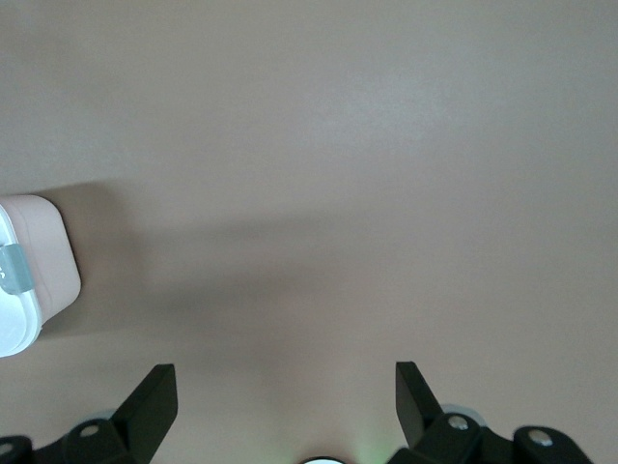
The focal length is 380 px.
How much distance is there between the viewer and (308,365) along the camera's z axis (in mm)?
663

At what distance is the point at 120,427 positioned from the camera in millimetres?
117

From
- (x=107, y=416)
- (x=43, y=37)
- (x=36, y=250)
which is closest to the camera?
(x=36, y=250)

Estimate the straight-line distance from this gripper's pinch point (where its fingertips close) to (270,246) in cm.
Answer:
46.4

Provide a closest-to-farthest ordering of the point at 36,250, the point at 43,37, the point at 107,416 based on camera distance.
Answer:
the point at 36,250, the point at 43,37, the point at 107,416

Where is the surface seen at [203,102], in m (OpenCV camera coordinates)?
(-0.169, -0.204, 0.581)

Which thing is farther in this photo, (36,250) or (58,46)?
(58,46)

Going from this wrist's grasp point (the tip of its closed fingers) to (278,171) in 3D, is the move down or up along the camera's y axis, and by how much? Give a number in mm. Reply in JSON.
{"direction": "up", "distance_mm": 158}

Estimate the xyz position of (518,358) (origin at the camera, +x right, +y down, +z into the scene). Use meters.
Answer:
(0.356, 0.214, 0.638)

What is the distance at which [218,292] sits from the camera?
2.112 ft

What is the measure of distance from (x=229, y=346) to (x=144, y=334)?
6.12 inches

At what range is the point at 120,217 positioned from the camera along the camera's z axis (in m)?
0.627

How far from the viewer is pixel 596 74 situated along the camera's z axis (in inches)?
21.34

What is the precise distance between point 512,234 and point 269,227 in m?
0.391

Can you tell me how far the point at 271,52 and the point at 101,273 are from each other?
0.467m

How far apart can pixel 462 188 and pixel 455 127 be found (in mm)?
96

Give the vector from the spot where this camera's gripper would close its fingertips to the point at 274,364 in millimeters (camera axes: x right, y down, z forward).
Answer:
(-55, 175, 502)

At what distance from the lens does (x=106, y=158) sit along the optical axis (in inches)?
23.90

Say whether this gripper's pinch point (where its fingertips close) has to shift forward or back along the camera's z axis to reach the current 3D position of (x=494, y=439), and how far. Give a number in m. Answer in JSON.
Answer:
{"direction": "back", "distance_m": 0.058}

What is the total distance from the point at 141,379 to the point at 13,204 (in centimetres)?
36.8

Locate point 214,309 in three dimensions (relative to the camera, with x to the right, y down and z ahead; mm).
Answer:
(-168, 133, 651)

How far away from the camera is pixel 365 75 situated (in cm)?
56.0

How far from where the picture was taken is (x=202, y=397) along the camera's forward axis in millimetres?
688

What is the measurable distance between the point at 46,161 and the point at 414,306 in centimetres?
65.9

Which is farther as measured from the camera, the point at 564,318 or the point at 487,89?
the point at 564,318

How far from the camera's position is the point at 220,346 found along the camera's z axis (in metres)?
0.664
